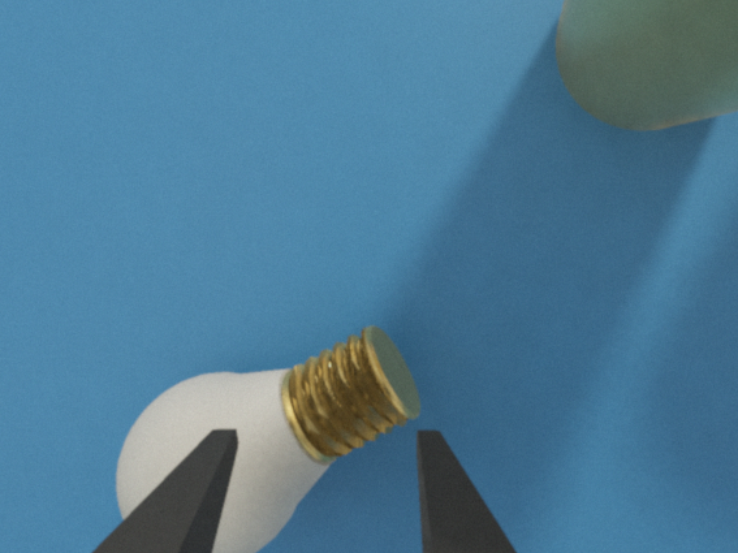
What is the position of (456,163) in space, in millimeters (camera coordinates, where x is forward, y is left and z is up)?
(140, -25, 32)

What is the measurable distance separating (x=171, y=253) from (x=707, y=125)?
0.516ft

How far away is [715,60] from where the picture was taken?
0.065 meters

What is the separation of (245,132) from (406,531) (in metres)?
0.130

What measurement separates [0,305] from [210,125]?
9.6 centimetres

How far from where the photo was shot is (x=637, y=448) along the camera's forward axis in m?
0.140

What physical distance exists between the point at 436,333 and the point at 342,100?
73 millimetres

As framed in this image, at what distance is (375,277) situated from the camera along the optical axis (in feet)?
0.487

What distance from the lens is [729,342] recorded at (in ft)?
0.434

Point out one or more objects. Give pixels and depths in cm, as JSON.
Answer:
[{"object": "bulb", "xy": [271, 432], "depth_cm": 11.8}, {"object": "cup", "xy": [706, 8], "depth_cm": 5.5}]

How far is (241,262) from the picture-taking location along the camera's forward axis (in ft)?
0.511

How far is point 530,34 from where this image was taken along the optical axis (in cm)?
13.3

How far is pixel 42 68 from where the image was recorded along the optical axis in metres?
0.161

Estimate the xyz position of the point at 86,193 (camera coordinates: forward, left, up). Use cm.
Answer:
(16.3, 9.0, 2.7)

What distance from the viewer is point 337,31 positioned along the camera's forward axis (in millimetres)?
142
